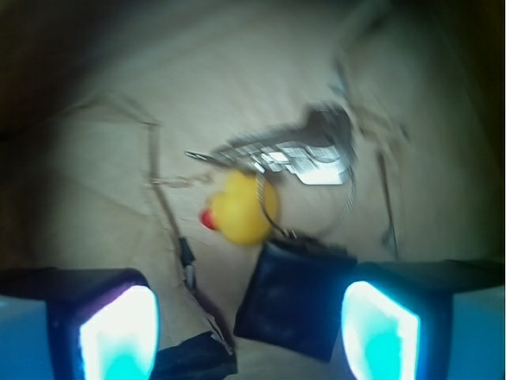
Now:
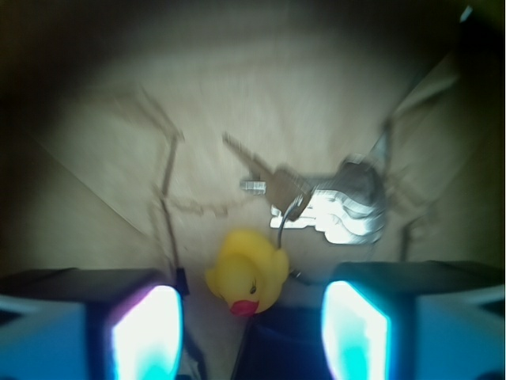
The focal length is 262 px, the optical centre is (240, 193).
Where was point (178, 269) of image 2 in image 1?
[180, 238]
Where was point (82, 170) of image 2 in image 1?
[83, 174]
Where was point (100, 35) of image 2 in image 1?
[70, 55]
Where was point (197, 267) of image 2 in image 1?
[197, 233]
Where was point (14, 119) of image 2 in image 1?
[19, 146]
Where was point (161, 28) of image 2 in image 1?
[119, 35]
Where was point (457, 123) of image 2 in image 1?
[408, 42]
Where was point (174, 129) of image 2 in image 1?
[150, 118]
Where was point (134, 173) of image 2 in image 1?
[125, 165]
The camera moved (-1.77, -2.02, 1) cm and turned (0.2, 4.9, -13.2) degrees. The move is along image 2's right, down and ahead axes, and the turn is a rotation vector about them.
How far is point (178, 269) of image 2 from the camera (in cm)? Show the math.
Same point in image 1: (180, 238)
Lens distortion: small
With the camera's turn undone = (180, 238) rotated by (-0.2, -4.9, 13.2) degrees = (147, 222)
Shift in y = 222 - 269 = -47 px
Pixels from centre = 222 - 193 = 29 px
Depth = (focal length · move down - pixels from centre · move ahead) / shift = (262 · (-2.02) - 29 · 1) / (-47) = (-529.24 - 29) / (-47) = -558.24 / (-47) = 11.9 cm
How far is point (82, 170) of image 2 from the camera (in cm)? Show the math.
Same point in image 1: (83, 174)
Lens distortion: small
With the camera's turn undone = (83, 174) rotated by (-0.2, -4.9, 13.2) degrees = (60, 134)
Shift in y = 134 - 170 = -36 px
Pixels from centre = 134 - 193 = -59 px
Depth = (focal length · move down - pixels from centre · move ahead) / shift = (262 · (-2.02) - (-59) · 1) / (-36) = (-529.24 - (-59)) / (-36) = -470.24 / (-36) = 13.1 cm
